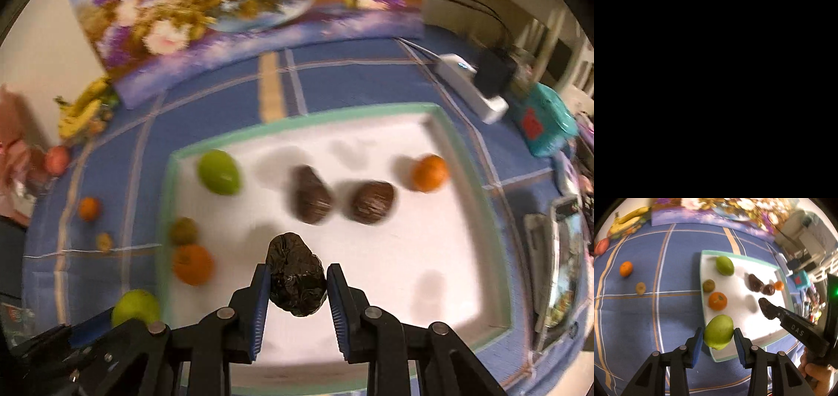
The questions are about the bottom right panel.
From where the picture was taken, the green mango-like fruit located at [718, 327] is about 0.108 m away.
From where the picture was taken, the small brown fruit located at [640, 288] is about 0.139 m away.
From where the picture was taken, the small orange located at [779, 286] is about 0.245 m away.
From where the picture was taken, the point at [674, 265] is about 0.187 m away.
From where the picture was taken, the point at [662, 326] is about 0.153 m away.
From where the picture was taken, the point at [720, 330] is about 0.107 m away.
